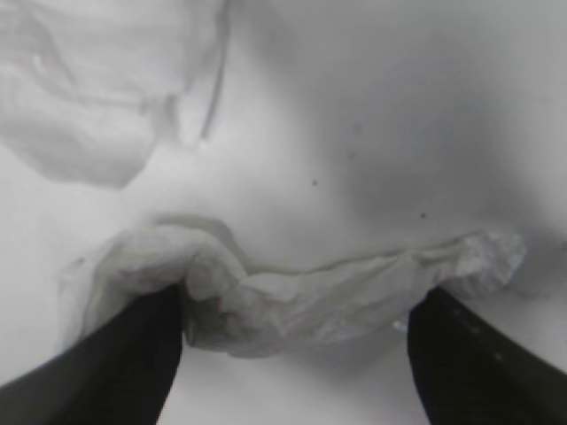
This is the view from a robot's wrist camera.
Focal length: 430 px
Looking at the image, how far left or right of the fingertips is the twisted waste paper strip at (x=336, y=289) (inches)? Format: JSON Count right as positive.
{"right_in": 0.4}
